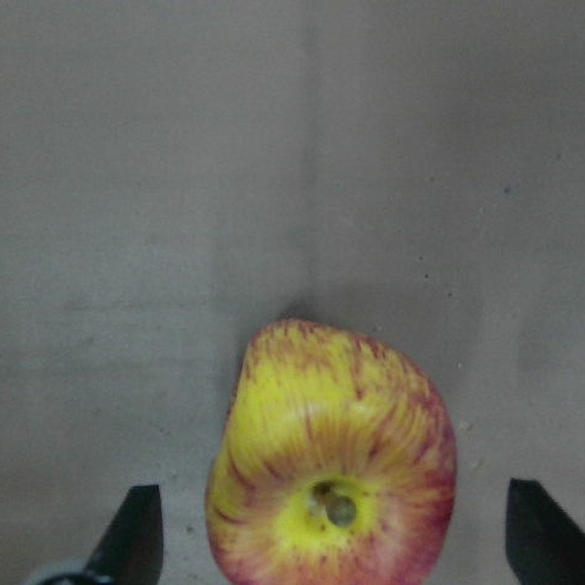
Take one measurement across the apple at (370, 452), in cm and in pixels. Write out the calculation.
Real span ≈ 5.4 cm
Endpoints: (219, 452), (455, 452)
Apparent span = 455 − 219 = 236 px
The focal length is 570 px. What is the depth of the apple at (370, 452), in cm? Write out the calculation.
Depth = focal length × real span / apparent span = 570 × 5.4 / 236 = 13.0 cm
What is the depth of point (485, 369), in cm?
18.6
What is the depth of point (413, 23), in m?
0.174
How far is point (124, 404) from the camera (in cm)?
18.8
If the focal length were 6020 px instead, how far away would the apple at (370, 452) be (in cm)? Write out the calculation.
Depth = focal length × real span / apparent span = 6020 × 5.4 / 236 = 137.7 cm
